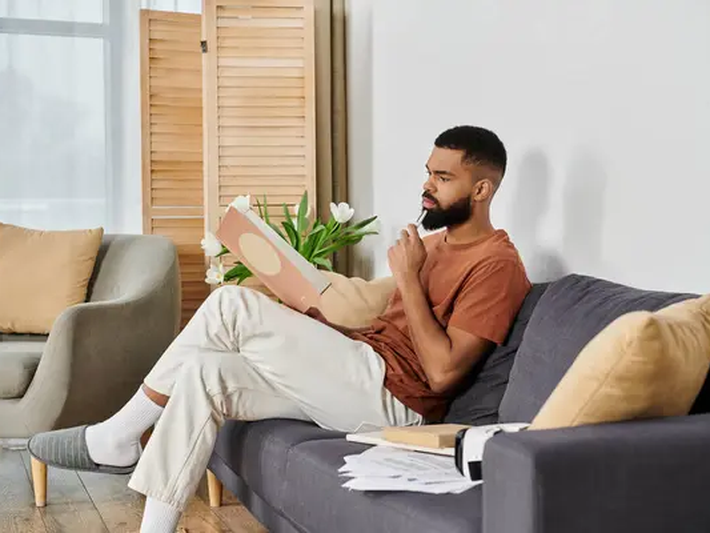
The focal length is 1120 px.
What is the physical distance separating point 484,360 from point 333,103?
2634mm

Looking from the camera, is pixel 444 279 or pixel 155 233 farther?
pixel 155 233

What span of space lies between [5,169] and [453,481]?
12.7 ft

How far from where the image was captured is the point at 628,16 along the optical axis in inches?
103

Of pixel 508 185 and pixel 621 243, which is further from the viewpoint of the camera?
pixel 508 185

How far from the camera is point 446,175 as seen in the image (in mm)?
2870

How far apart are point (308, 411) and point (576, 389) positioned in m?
1.27

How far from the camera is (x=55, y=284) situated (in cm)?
441

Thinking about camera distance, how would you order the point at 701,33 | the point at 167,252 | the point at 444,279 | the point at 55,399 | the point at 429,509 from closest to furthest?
the point at 429,509
the point at 701,33
the point at 444,279
the point at 55,399
the point at 167,252

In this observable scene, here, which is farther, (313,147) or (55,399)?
(313,147)

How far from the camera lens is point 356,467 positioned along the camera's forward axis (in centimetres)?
209

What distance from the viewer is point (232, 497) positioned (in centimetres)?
363

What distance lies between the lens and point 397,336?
9.36ft

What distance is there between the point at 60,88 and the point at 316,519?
11.8 ft

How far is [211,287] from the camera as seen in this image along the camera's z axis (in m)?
4.85

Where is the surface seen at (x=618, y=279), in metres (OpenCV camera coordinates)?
(0.63, 0.03, 2.68)

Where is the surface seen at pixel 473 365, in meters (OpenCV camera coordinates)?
(0.28, 0.23, 2.61)

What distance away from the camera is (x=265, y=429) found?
2700 millimetres

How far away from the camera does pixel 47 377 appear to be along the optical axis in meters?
3.74

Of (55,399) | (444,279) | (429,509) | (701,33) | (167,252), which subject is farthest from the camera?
(167,252)

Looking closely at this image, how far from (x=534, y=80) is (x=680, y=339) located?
1576mm

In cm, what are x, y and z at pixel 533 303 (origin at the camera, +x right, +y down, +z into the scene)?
(41, 9, 260)

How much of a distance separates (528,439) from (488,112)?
6.73 ft
